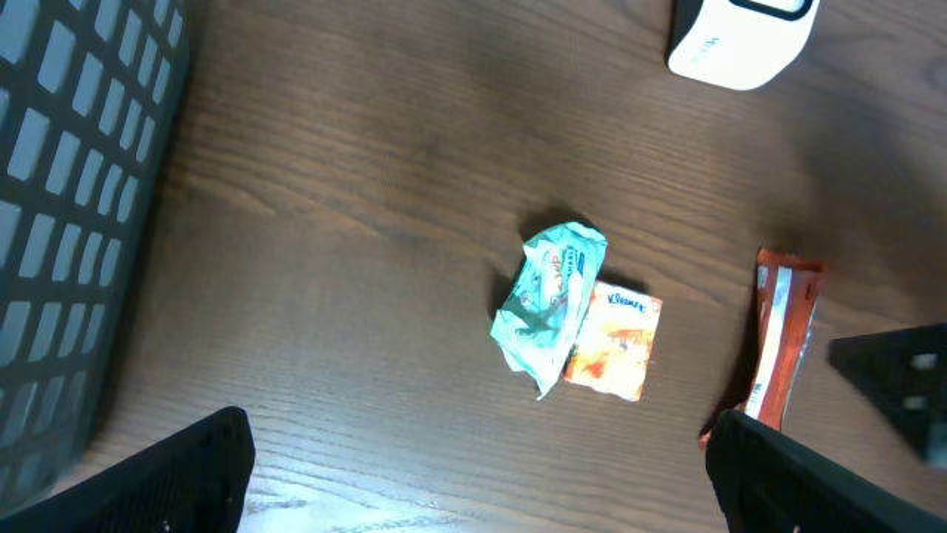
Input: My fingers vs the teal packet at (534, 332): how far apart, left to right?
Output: Right: 37 millimetres
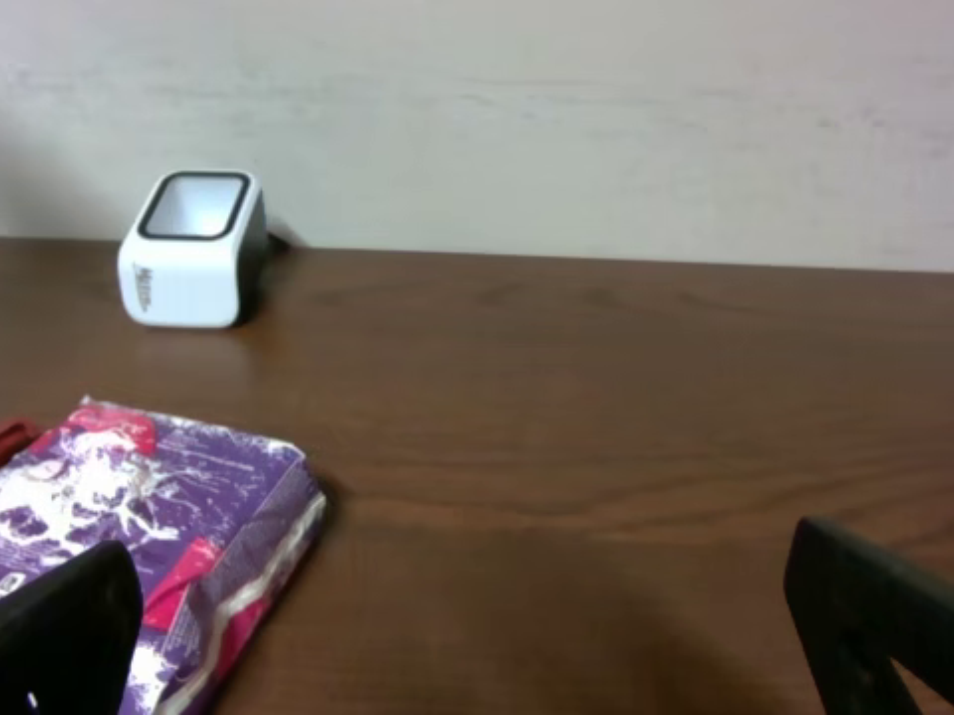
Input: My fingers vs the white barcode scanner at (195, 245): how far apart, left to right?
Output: Left: 183 millimetres
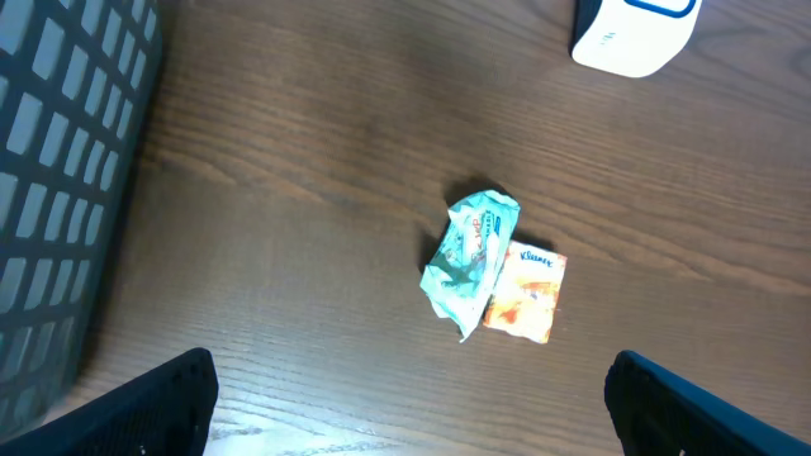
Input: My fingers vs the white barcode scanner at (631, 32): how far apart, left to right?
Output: Right: 195 millimetres
